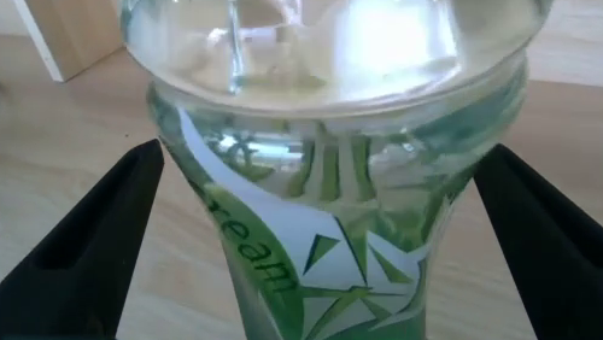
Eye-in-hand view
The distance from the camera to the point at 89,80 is 0.411 m.
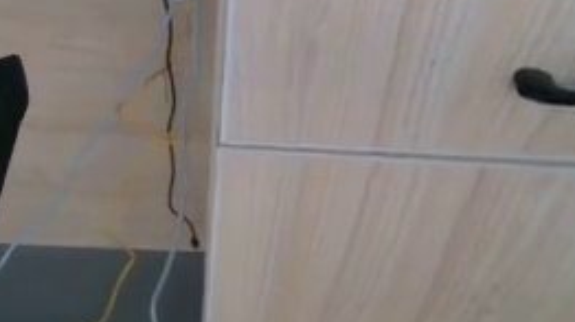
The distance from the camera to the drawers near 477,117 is 0.415 m.
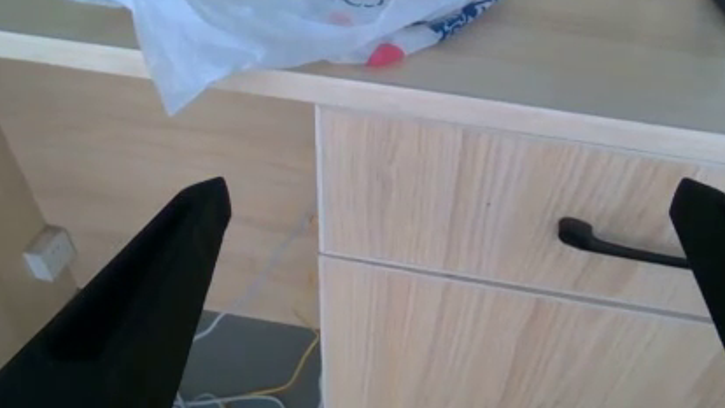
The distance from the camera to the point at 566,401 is 0.482 m.
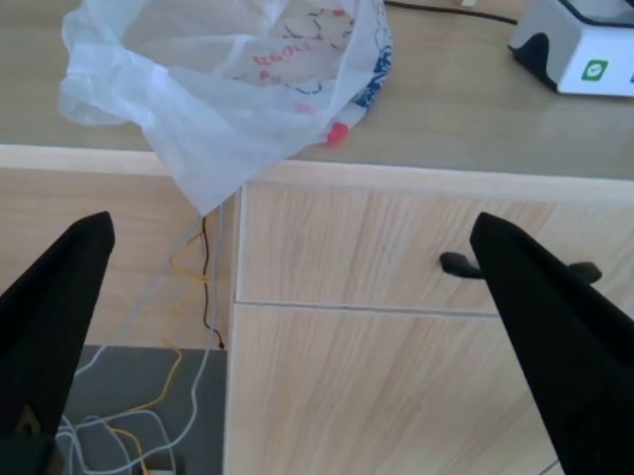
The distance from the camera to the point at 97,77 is 0.225 m.
